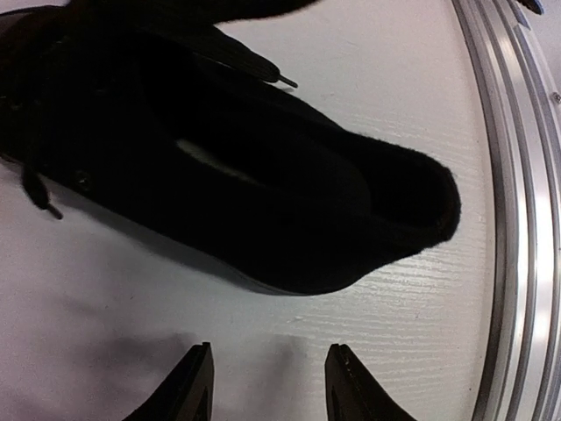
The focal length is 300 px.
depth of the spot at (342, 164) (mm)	112
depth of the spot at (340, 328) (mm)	119
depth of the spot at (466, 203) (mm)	139
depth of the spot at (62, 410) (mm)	96
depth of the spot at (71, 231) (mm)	117
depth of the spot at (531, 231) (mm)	128
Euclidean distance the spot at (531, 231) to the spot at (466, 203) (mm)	49
